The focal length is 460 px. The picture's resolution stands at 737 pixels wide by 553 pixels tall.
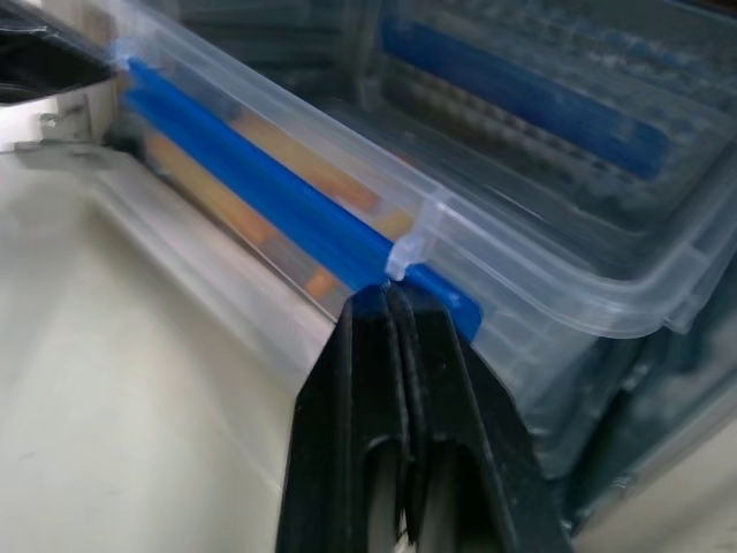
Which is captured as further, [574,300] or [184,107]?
[184,107]

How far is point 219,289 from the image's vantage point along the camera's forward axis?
0.182m

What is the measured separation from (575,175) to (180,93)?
28.9cm

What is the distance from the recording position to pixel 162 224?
0.198 m

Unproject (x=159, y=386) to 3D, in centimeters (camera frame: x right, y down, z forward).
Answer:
(-8.3, 4.5, 18.5)

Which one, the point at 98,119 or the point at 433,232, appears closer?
the point at 433,232

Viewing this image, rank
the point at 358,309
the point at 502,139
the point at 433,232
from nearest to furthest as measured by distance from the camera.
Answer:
the point at 358,309
the point at 433,232
the point at 502,139

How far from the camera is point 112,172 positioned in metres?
0.211

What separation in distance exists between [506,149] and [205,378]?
289 millimetres

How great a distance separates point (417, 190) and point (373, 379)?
64mm

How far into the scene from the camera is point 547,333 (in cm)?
10.9

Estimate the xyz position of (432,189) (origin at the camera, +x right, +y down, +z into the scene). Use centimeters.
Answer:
(1.8, -2.2, 11.4)

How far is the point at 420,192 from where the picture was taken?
114 mm

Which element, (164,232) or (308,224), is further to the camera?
(164,232)

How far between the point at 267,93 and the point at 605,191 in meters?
0.282

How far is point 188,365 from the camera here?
0.642 feet

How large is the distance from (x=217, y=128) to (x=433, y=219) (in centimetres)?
9.0

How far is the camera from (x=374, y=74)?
39.9cm

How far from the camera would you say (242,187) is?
0.156 m

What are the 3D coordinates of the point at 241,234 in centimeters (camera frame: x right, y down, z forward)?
(-4.9, -1.7, 18.7)

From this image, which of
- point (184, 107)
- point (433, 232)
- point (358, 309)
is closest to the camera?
point (358, 309)

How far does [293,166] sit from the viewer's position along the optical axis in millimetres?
150
